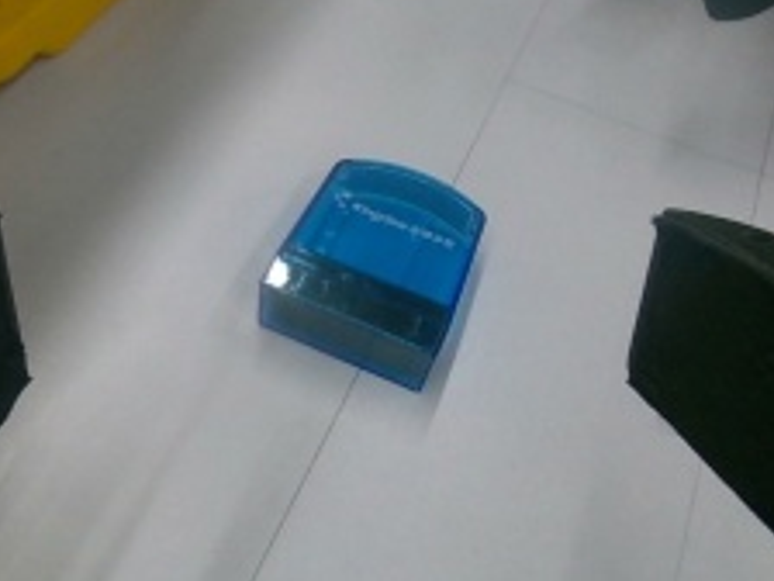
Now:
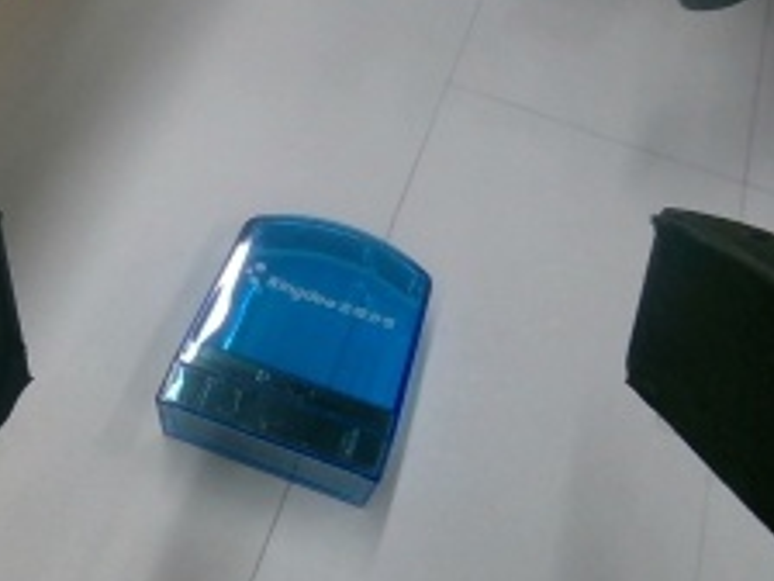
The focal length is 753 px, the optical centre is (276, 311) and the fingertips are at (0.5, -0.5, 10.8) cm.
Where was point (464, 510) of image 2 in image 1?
[504, 403]
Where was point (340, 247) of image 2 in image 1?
[411, 191]
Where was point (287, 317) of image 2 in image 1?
[368, 233]
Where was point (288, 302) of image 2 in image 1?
[369, 222]
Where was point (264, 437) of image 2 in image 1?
[345, 317]
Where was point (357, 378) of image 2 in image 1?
[423, 282]
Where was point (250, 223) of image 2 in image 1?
[339, 164]
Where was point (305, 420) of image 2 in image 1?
[379, 307]
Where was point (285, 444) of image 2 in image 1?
[361, 324]
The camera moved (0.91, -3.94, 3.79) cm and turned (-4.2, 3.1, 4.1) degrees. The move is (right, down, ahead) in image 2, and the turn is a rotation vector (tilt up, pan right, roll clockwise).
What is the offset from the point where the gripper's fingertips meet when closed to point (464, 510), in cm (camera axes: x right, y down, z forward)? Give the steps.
Same point in image 1: (504, 403)
Lens distortion: small
Corrected for the turn = (504, 403) rotated by (4.2, -3.1, -4.1) degrees = (463, 332)
Disparity in y = 332 - 510 = -178 px
Pixels from centre = 332 - 311 = 21 px
Depth = (focal length × move down - pixels from centre × move ahead) / disparity = (753 × (-3.94) - 21 × 3.79) / (-178) = (-2966.82 - 79.59) / (-178) = -3046.41 / (-178) = 17.1 cm
Right of the camera = (x - centre x) × depth / focal length = (464 - 276) × 17.1 / 753 = 4.3 cm
Down from the camera = (y - centre y) × depth / focal length = (510 - 311) × 17.1 / 753 = 4.5 cm
Offset = (right, down, depth) - fingertips = (4.3, 4.5, 17.1) - (0.5, -0.5, 10.8) = (3.8, 5.0, 6.3) cm
Between the fingers? no
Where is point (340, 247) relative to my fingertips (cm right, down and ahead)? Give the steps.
Same point in image 1: (411, 191)
Lens distortion: small
Corrected for the turn = (411, 191) rotated by (4.2, -3.1, -4.1) degrees = (360, 127)
Disparity in y = 127 - 247 = -120 px
Pixels from centre = 127 - 311 = -184 px
Depth = (focal length × move down - pixels from centre × move ahead) / disparity = (753 × (-3.94) - (-184) × 3.79) / (-120) = (-2966.82 - (-697.36)) / (-120) = -2269.46 / (-120) = 18.9 cm
Right of the camera = (x - centre x) × depth / focal length = (340 - 276) × 18.9 / 753 = 1.6 cm
Down from the camera = (y - centre y) × depth / focal length = (247 - 311) × 18.9 / 753 = -1.6 cm
Offset = (right, down, depth) - fingertips = (1.6, -1.6, 18.9) - (0.5, -0.5, 10.8) = (1.1, -1.1, 8.1) cm
Between the fingers? no
